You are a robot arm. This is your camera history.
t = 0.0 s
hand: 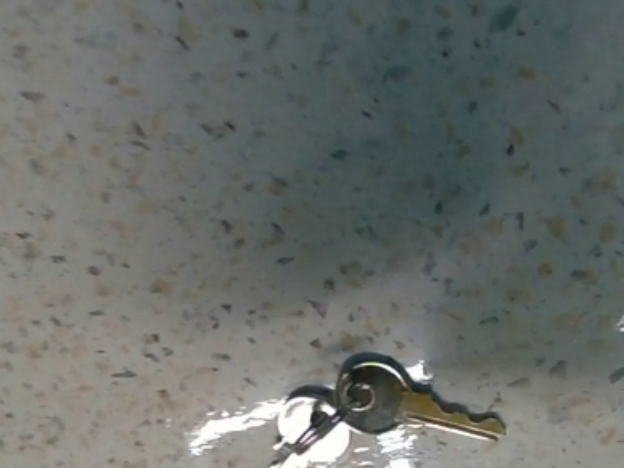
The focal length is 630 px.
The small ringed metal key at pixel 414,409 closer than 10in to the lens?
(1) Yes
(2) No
1
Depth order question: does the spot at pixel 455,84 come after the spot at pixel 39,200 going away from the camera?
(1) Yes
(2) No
2
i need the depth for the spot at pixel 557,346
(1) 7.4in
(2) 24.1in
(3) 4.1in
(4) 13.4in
3
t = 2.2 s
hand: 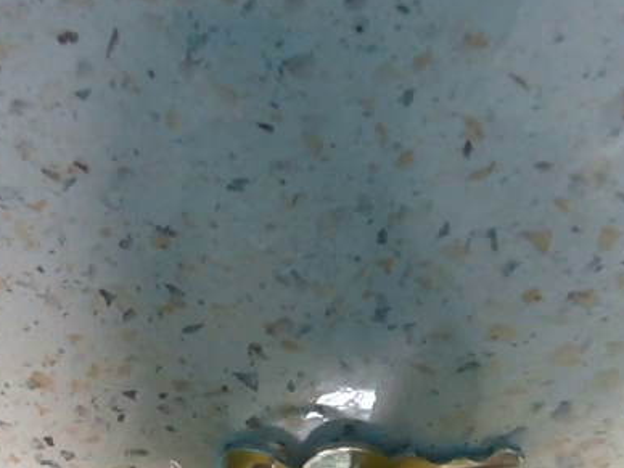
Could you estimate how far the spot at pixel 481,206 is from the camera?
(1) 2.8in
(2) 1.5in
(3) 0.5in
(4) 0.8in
1
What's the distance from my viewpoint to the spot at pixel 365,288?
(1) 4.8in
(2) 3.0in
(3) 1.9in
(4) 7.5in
2
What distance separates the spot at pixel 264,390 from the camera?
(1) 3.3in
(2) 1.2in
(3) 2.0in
1
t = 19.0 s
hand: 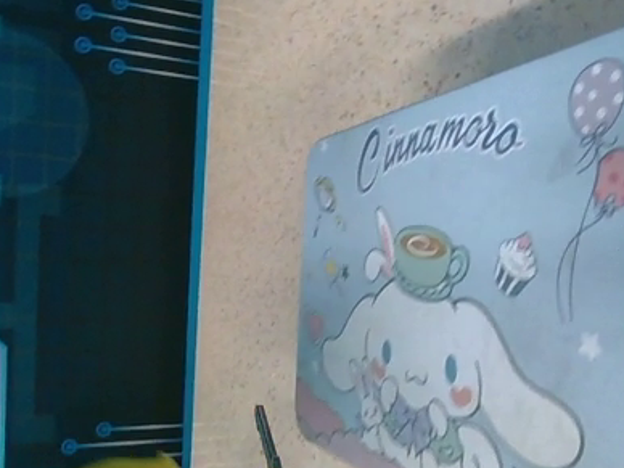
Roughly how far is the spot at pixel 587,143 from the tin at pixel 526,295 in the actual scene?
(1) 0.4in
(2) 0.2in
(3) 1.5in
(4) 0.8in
3
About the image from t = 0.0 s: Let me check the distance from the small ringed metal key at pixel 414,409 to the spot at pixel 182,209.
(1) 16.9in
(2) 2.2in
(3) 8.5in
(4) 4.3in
2
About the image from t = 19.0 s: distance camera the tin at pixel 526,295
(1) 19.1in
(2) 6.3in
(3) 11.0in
2
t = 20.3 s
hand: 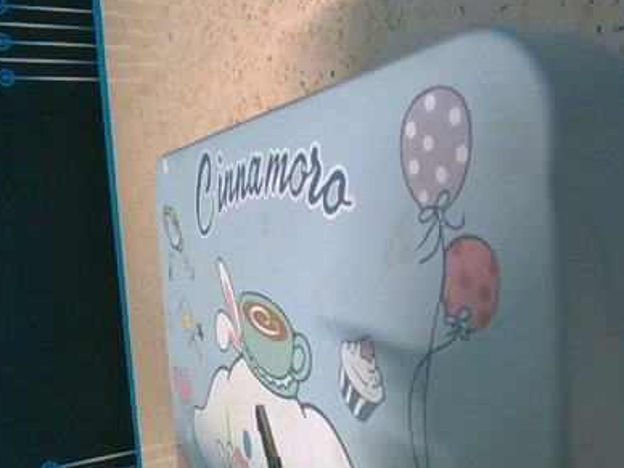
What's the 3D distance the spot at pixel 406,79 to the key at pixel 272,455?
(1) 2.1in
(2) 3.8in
2
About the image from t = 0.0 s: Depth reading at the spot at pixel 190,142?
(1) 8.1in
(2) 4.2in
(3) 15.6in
2
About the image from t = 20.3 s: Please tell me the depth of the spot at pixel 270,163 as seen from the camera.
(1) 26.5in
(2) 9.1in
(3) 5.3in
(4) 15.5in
3
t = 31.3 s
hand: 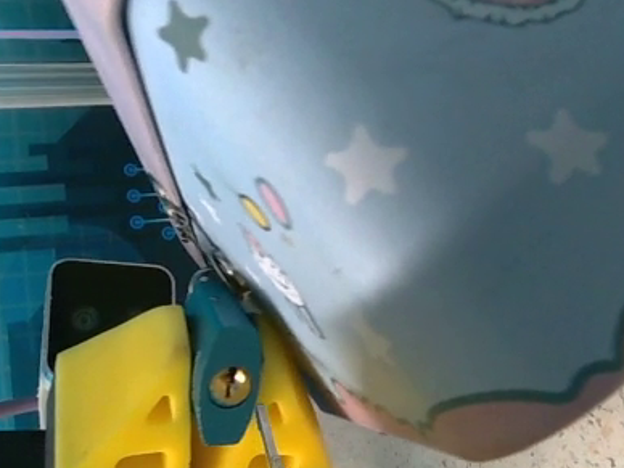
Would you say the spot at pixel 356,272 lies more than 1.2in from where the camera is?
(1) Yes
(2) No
1
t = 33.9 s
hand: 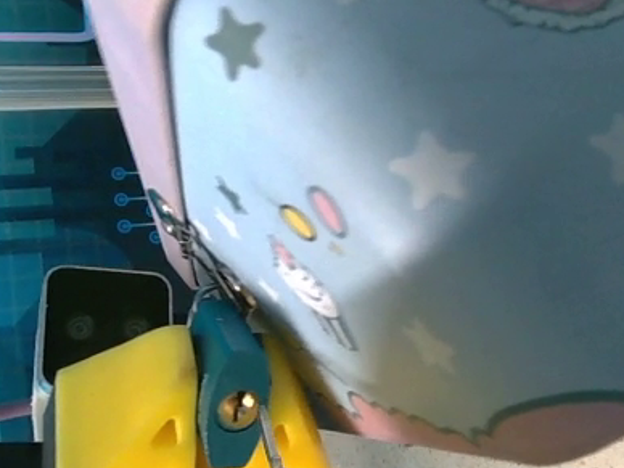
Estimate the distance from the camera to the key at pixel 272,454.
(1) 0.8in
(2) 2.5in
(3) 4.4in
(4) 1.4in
3
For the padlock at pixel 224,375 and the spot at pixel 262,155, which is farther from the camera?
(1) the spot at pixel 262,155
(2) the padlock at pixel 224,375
2
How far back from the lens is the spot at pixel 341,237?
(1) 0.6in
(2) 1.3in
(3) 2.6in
3
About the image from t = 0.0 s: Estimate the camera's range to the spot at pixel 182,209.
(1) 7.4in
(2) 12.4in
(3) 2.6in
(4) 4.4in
4
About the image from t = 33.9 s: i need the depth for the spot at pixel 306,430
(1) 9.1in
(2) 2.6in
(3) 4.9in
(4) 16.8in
3
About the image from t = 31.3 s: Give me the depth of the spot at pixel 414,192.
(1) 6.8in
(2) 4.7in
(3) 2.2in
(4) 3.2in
3
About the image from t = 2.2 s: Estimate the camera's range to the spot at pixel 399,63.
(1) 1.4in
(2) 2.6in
2
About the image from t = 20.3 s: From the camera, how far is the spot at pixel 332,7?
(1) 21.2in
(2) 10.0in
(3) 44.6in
2
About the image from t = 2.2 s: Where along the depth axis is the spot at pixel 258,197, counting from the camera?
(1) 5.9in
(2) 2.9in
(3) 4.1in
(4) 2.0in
2
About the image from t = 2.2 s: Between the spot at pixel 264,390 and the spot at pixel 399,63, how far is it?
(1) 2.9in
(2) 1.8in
2
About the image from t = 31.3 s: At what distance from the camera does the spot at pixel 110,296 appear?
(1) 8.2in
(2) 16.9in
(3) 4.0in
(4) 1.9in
1
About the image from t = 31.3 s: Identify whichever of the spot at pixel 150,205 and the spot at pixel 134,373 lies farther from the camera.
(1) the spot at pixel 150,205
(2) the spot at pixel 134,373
1
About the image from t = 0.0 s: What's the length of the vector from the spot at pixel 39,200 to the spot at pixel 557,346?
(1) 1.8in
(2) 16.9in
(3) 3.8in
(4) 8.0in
3
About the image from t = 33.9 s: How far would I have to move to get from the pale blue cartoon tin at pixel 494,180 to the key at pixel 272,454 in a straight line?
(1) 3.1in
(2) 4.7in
1
